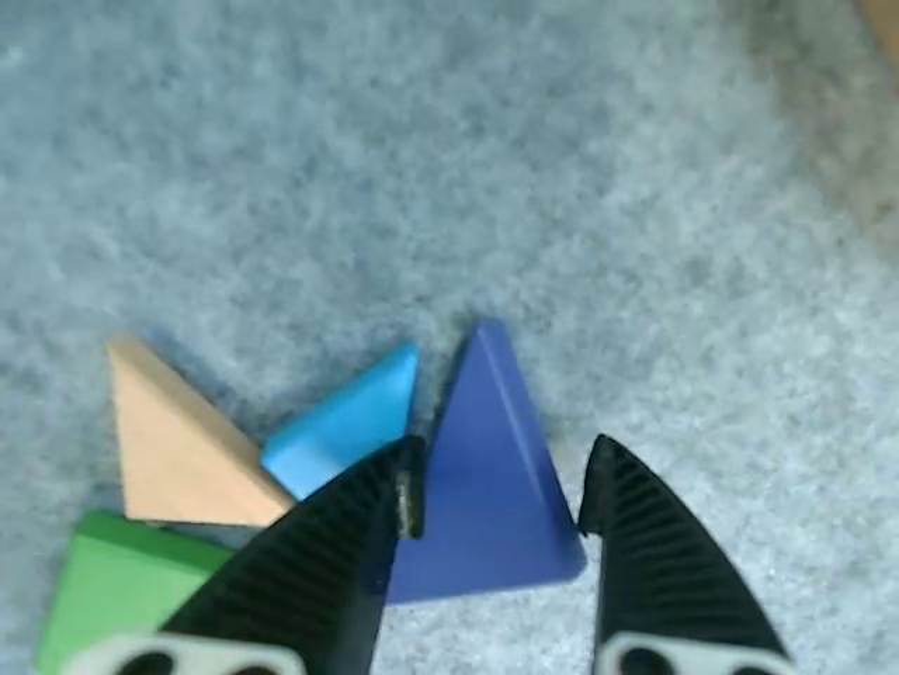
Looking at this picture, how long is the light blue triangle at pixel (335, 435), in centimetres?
It's 3.0 cm long.
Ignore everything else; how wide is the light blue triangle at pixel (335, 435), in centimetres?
The light blue triangle at pixel (335, 435): about 1.3 cm.
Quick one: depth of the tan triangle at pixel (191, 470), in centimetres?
Its depth is about 11.4 cm.
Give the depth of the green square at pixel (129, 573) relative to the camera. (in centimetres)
12.0 cm from the camera.
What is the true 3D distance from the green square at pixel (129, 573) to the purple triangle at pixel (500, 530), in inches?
2.8 in
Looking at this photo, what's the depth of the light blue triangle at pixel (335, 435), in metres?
Looks like 0.115 m.
